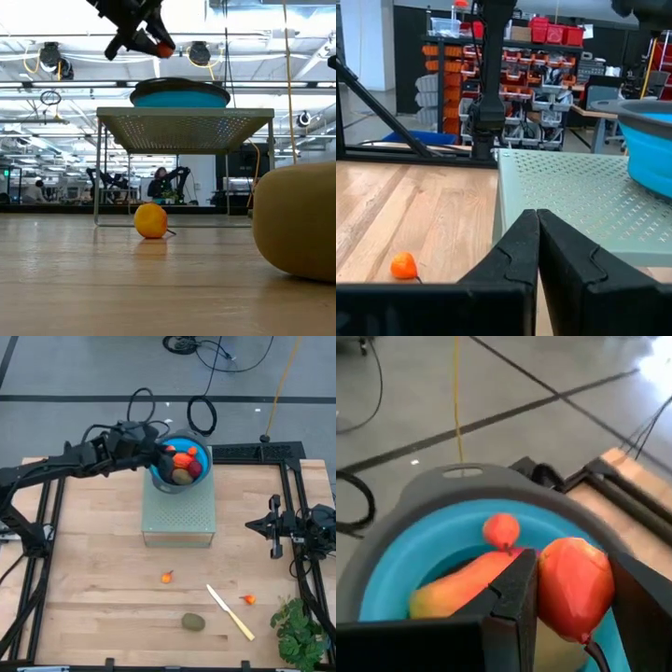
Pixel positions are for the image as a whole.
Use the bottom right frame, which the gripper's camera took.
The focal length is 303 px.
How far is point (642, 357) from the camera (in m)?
3.79
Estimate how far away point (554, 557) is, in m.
0.10
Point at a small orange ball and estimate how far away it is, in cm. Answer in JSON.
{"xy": [499, 528], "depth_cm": 24.3}
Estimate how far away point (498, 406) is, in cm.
229.2
